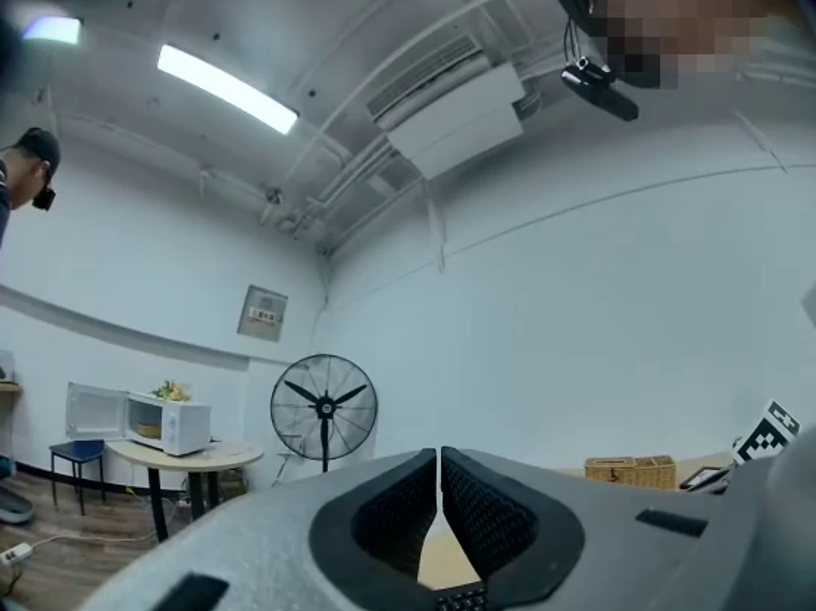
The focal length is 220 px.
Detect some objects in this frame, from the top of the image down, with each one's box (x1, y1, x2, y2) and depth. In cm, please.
- grey wall box: [238, 285, 288, 342], 200.8 cm
- black standing fan: [271, 354, 378, 473], 141.5 cm

